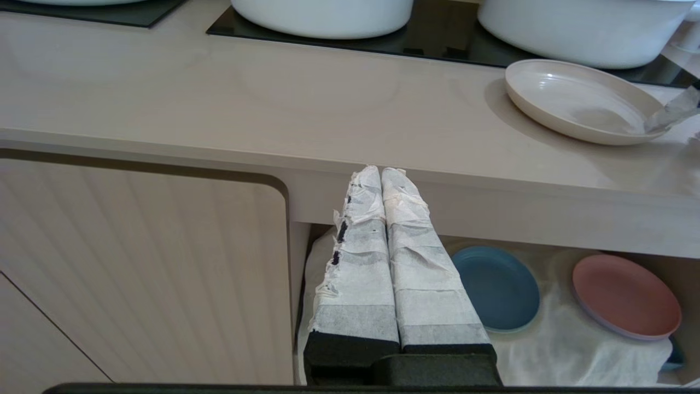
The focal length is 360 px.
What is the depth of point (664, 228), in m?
0.41
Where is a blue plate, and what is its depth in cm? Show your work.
Position in the image: (496, 287)
Endpoints: (481, 246), (521, 327)
Size in the image = √((521 − 481)² + (327 − 246)²) = 90 px
Actual size ≈ 18.4 cm
Distance from the camera = focal length × actual size / size in the image = 360 × 18.4 / 90 = 73.6 cm
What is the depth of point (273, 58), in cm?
48.9
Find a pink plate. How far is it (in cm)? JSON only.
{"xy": [626, 295], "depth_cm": 76.8}
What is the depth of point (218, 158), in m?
0.34
